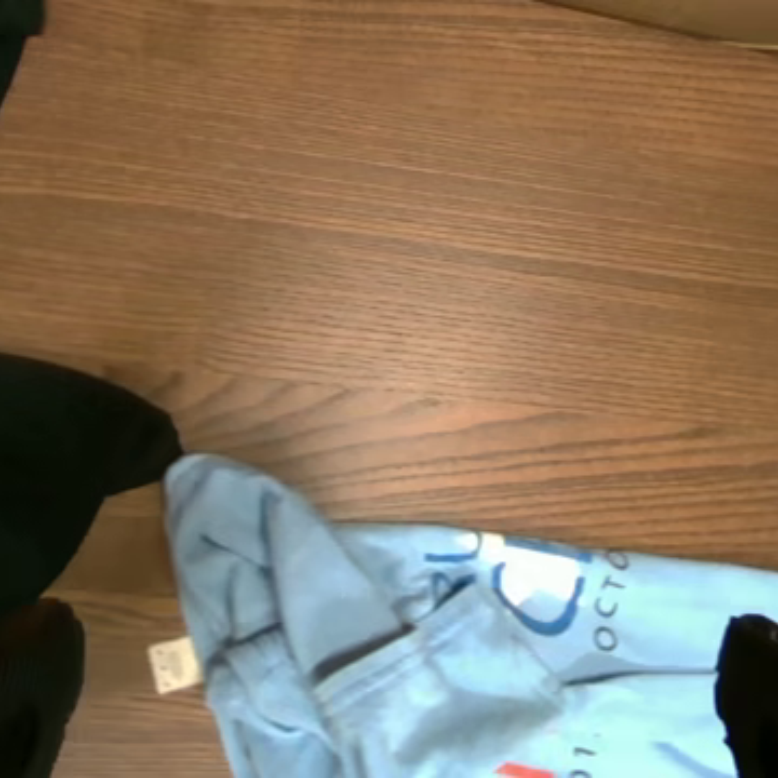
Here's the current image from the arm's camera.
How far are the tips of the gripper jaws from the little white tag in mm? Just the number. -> 331
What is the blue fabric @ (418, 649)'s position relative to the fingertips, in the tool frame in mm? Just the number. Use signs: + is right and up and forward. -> 7, -200, 189
